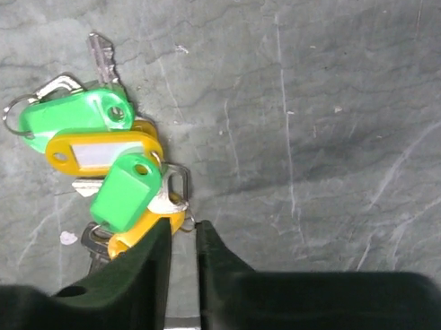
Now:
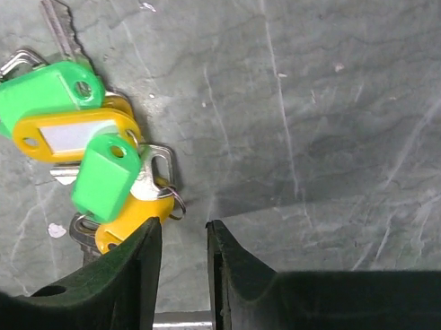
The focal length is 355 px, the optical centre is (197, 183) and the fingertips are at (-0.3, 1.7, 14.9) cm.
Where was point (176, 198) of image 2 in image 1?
[187, 212]
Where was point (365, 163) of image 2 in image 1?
[353, 189]
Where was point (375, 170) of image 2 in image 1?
[361, 195]
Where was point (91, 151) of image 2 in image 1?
[116, 168]
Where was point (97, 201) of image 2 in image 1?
[115, 212]
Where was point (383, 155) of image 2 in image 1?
[369, 183]
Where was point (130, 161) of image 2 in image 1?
[152, 179]
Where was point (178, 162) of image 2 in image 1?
[192, 181]
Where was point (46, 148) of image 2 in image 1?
[74, 163]
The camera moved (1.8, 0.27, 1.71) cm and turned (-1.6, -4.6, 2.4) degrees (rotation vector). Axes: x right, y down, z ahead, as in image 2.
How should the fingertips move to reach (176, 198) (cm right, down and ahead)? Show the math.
Match in image 1: (187, 212)
Lens distortion: small
Corrected for the turn = (187, 212) rotated by (1.6, 4.6, -2.4) degrees = (217, 202)
Parallax in x = 217 - 176 = 41 px
Pixels from centre = 217 - 197 = 20 px
Depth = (focal length · move right - pixels from centre · move ahead) / parallax = (355 · 1.8 - 20 · 1.71) / 41 = (639 - 34.2) / 41 = 604.8 / 41 = 14.8 cm
Right of the camera = (x - centre x) · depth / focal length = (176 - 197) · 14.8 / 355 = -0.9 cm
Down from the camera = (y - centre y) · depth / focal length = (198 - 183) · 14.8 / 355 = 0.6 cm
From the fingertips = (right, down, depth) - fingertips = (-0.9, 0.6, 14.8) - (-0.3, 1.7, 14.9) = (-0.6, -1.1, -0.1) cm
Would the fingertips close on that exact spot? maybe
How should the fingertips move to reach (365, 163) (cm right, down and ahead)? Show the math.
Match in image 1: (353, 189)
Lens distortion: small
Corrected for the turn = (353, 189) rotated by (1.6, 4.6, -2.4) degrees = (388, 172)
Parallax in x = 388 - 365 = 23 px
Pixels from centre = 388 - 197 = 191 px
Depth = (focal length · move right - pixels from centre · move ahead) / parallax = (355 · 1.8 - 191 · 1.71) / 23 = (639 - 326.61) / 23 = 312.39 / 23 = 13.6 cm
Right of the camera = (x - centre x) · depth / focal length = (365 - 197) · 13.6 / 355 = 6.4 cm
Down from the camera = (y - centre y) · depth / focal length = (163 - 183) · 13.6 / 355 = -0.8 cm
From the fingertips = (right, down, depth) - fingertips = (6.4, -0.8, 13.6) - (-0.3, 1.7, 14.9) = (6.7, -2.5, -1.3) cm
Would the fingertips close on that exact spot? no
